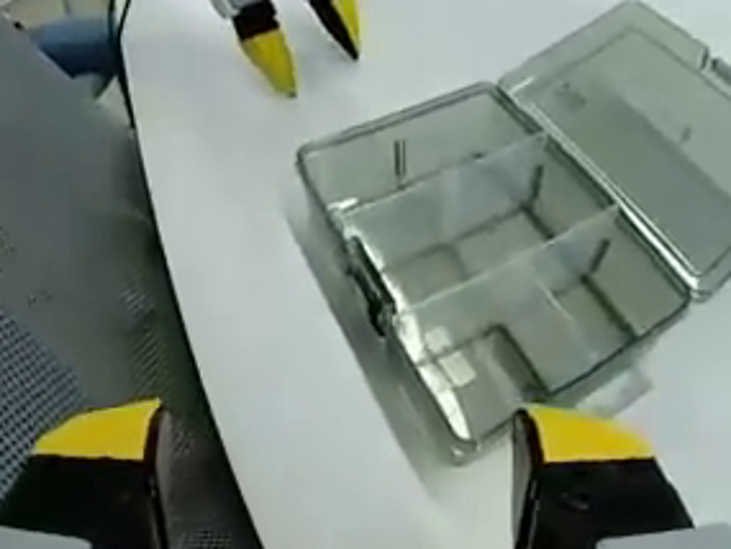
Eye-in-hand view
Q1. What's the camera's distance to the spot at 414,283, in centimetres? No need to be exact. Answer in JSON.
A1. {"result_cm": 27}

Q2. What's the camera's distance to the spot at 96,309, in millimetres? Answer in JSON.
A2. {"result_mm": 247}

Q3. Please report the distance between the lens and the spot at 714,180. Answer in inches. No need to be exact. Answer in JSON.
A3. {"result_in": 9}

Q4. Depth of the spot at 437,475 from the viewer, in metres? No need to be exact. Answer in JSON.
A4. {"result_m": 0.22}

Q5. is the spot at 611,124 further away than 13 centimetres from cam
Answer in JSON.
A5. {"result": true}

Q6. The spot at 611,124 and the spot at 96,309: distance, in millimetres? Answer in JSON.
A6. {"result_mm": 282}

